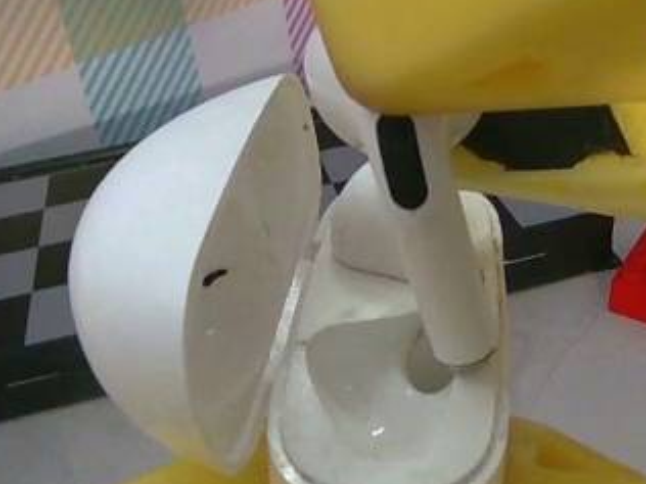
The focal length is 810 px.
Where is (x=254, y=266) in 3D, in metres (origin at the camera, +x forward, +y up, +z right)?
(0.072, -0.002, -0.006)

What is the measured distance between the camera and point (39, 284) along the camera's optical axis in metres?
0.407

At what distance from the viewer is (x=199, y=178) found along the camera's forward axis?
0.220 feet

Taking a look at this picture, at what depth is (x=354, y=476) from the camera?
61mm

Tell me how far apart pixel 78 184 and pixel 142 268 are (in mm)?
444

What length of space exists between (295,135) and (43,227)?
393 mm

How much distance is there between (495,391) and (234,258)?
0.024 metres

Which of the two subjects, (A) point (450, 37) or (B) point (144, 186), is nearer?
(A) point (450, 37)

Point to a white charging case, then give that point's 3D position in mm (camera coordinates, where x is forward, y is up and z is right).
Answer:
(385,468), at (62, -17, 5)

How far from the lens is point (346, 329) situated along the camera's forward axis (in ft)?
0.238

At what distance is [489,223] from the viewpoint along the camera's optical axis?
0.287 feet

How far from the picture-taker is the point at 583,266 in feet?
1.375

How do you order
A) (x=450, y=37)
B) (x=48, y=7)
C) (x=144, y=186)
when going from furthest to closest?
(x=48, y=7) → (x=144, y=186) → (x=450, y=37)

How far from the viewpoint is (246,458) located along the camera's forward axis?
0.069m

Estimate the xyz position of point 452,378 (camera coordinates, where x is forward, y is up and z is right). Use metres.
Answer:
(0.070, -0.012, 0.011)

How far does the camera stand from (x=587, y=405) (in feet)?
1.153

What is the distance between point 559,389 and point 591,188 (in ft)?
1.008
